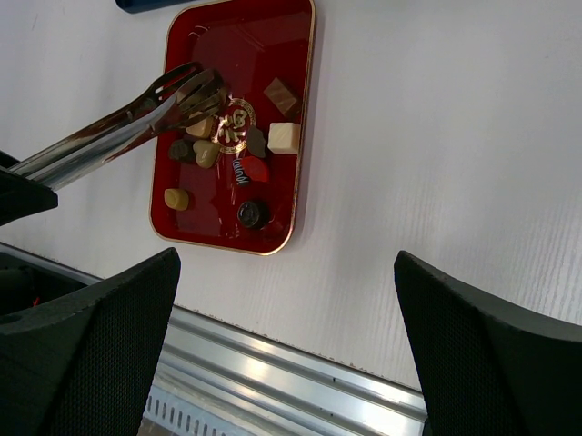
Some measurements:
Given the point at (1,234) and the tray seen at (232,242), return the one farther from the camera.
point at (1,234)
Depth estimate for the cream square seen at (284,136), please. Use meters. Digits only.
0.312
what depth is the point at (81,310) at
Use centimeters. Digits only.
8.3
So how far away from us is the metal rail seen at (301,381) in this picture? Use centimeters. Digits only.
31.5
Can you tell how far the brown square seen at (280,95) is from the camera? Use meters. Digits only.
0.315
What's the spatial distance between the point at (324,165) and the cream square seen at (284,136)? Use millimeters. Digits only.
43
